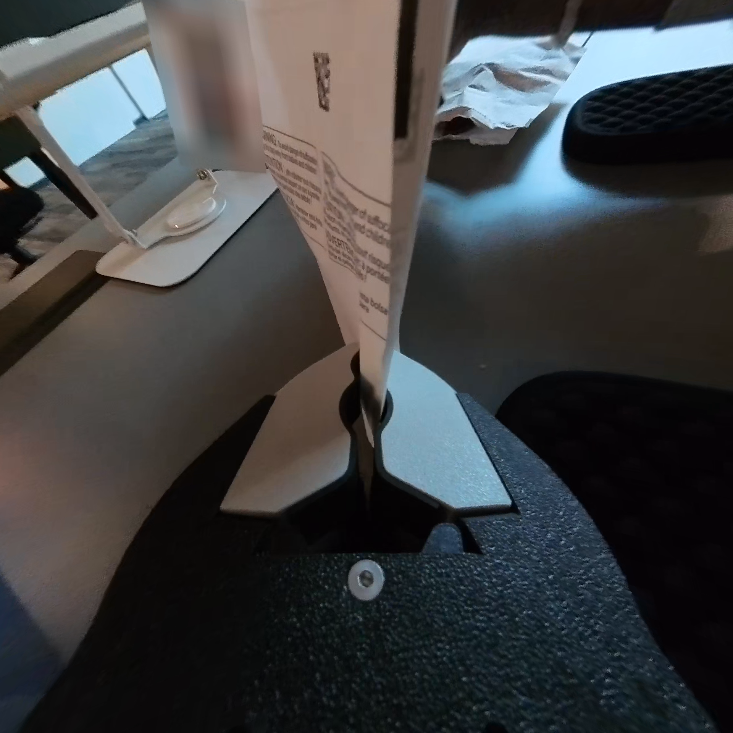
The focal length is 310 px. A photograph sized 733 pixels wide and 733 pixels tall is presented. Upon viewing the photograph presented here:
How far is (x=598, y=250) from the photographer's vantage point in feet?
0.681

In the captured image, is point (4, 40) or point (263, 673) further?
point (4, 40)

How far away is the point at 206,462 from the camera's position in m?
0.075

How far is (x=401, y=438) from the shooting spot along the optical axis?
80 mm

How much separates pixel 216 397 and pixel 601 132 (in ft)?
1.198

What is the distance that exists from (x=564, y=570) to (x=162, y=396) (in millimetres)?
253

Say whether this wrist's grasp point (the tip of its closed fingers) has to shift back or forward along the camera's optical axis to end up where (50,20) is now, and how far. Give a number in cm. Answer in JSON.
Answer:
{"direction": "forward", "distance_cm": 7.6}

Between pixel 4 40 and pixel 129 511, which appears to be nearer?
pixel 129 511

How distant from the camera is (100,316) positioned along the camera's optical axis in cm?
30.9

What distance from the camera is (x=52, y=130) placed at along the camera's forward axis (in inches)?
126.02

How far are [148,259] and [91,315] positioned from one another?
0.272 ft

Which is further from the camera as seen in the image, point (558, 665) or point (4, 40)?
point (4, 40)

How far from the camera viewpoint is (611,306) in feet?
0.597

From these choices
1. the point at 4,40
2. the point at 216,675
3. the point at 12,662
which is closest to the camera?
the point at 216,675

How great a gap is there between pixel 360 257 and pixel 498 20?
0.910 ft

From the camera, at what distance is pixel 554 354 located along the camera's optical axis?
0.174 meters

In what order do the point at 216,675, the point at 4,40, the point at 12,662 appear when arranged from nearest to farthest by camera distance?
the point at 216,675
the point at 12,662
the point at 4,40

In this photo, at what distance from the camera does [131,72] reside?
11.782 ft

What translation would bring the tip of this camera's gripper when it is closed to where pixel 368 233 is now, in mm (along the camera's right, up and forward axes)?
(0, 20, -78)

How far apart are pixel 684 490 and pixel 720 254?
0.163m

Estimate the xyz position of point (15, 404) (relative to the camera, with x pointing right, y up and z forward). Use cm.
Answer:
(-29.7, -3.2, 26.0)

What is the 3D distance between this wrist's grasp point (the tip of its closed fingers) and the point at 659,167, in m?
0.285

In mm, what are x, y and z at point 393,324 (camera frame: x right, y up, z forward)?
(7, 10, 75)

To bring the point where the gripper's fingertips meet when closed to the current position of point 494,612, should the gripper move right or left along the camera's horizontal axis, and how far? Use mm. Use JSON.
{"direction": "right", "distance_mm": 19}

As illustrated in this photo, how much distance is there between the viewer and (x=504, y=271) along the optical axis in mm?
217

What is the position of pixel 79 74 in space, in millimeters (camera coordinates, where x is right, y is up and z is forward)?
(-223, 227, 239)

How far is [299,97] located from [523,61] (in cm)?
40.9
